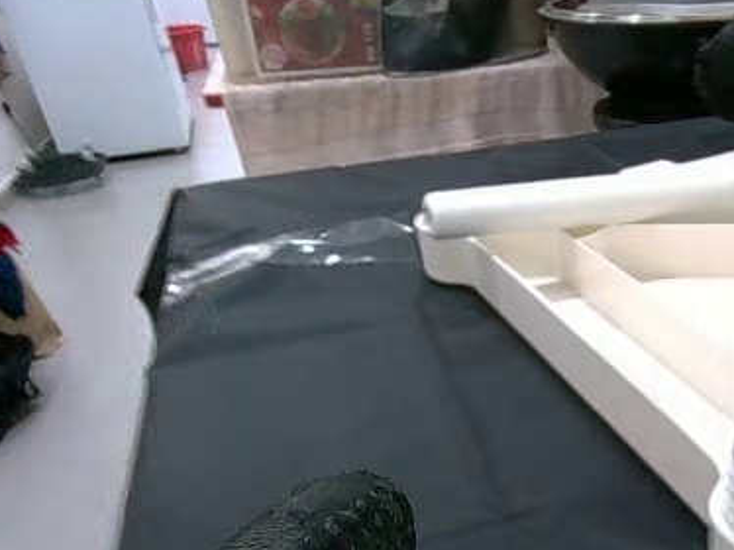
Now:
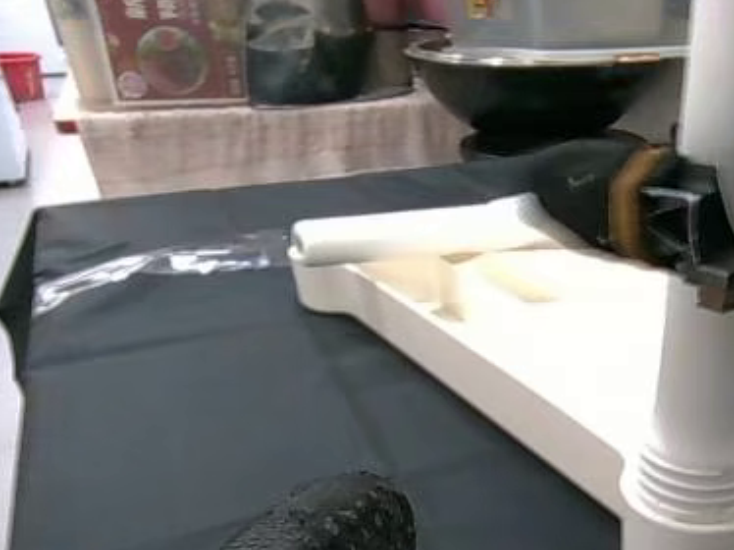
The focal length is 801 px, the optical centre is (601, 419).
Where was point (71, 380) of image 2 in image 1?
[192, 377]
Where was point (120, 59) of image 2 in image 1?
[263, 31]
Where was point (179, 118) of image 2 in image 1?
[317, 89]
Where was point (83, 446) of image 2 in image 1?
[197, 455]
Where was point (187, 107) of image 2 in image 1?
[325, 76]
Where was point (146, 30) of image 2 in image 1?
[287, 0]
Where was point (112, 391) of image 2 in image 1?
[230, 392]
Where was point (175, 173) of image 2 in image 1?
[313, 144]
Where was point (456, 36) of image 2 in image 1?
out of view
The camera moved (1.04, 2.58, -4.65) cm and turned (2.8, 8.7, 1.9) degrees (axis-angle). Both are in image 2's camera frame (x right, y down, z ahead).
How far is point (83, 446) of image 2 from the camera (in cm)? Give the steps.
Match in image 1: (197, 455)
Lens distortion: small
With the camera's turn undone = (197, 455) rotated by (-2.8, -8.7, -1.9) degrees = (31, 517)
Disparity in y = 517 - 446 = 71 px
Pixels from centre = 517 - 419 = 98 px
Depth = (focal length × move down - pixels from centre × move ahead) / disparity = (801 × 2.58 - 98 × (-4.65)) / 71 = (2066.58 - (-455.7)) / 71 = 2522.28 / 71 = 35.5 cm
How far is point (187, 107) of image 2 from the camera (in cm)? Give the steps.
Match in image 1: (325, 76)
Lens distortion: small
With the camera's turn undone = (325, 76) rotated by (-2.8, -8.7, -1.9) degrees = (176, 112)
Disparity in x = 176 - 187 = -11 px
Pixels from centre = 176 - 601 = -425 px
Depth = (focal length × move right - pixels from centre × move ahead) / disparity = (801 × 1.04 - (-425) × (-4.65)) / (-11) = (833.04 - 1976.25) / (-11) = -1143.21 / (-11) = 103.9 cm
